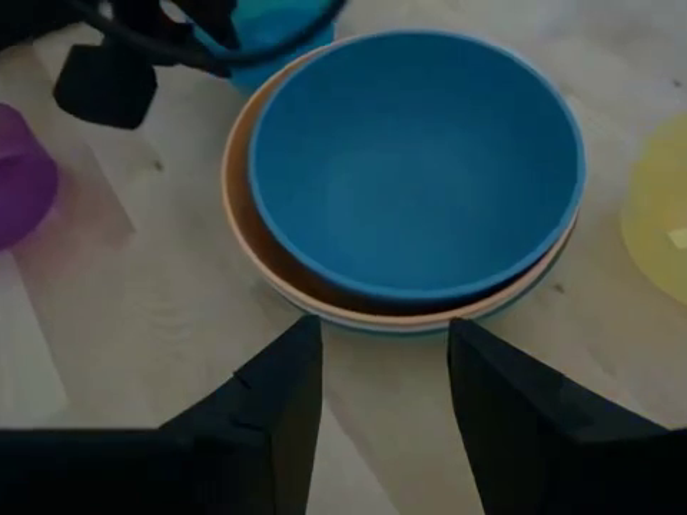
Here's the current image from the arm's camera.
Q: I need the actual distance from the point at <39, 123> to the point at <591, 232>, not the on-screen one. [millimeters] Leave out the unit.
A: 438
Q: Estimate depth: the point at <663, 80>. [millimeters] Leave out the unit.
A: 319
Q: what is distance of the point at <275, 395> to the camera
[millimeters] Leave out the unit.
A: 68
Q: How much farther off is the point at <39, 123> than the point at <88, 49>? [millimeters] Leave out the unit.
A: 125
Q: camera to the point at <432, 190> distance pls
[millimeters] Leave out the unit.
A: 259
